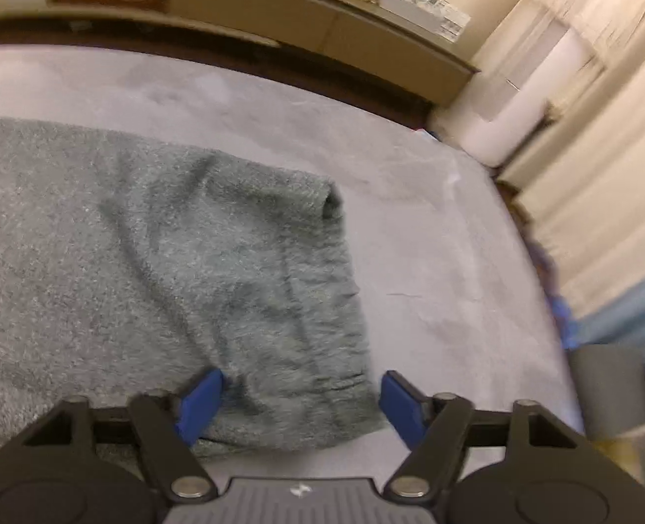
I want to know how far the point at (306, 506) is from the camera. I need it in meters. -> 0.052 meters
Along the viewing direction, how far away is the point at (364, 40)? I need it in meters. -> 1.381 meters
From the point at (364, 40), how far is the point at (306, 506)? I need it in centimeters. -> 166.4 centimeters
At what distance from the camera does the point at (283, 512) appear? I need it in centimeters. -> 5.0 centimeters
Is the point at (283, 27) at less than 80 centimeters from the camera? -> No
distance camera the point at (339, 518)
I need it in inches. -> 2.0 inches
